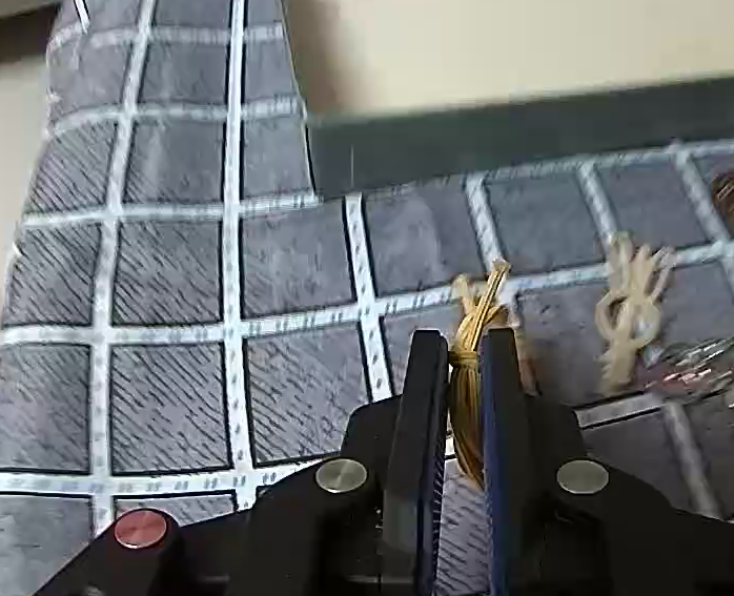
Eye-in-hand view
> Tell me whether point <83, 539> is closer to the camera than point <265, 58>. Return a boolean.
True
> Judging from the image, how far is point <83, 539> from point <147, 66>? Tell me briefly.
approx 16.8 centimetres
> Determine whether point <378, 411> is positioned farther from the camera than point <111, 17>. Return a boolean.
False
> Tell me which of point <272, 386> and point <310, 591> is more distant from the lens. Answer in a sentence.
Point <272, 386> sits farther back.
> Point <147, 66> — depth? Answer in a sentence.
It's about 22.7 centimetres away.
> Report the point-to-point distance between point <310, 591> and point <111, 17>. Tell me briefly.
Just about 24.8 centimetres.
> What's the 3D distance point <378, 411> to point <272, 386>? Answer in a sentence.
It's about 7.6 centimetres.
